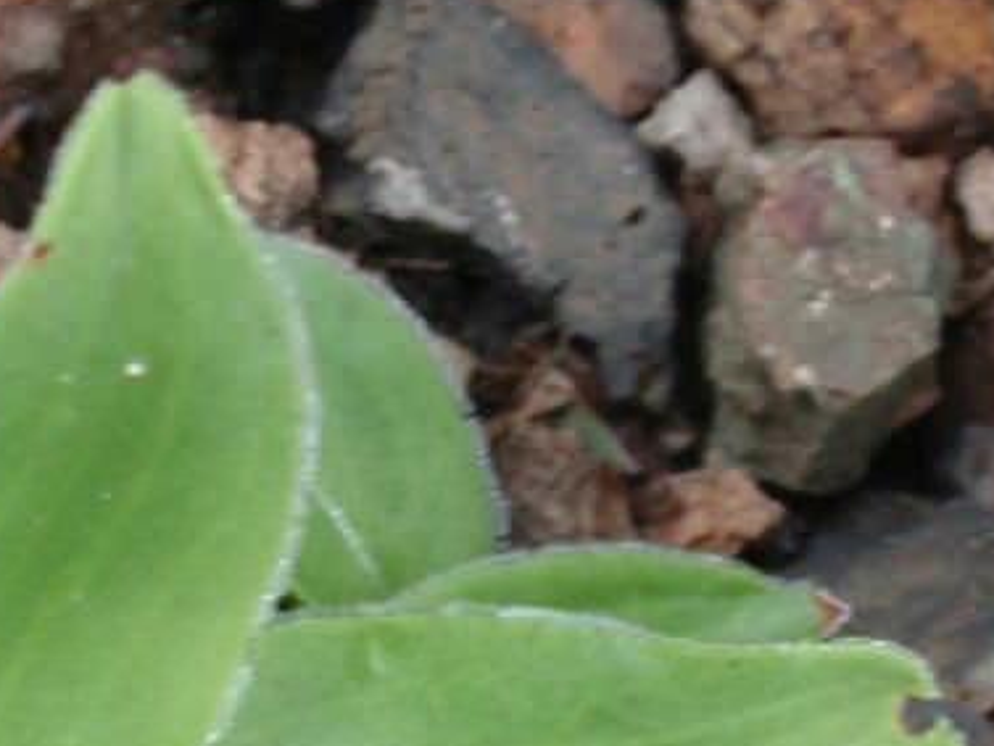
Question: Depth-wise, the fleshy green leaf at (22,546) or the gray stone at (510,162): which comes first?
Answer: The fleshy green leaf.

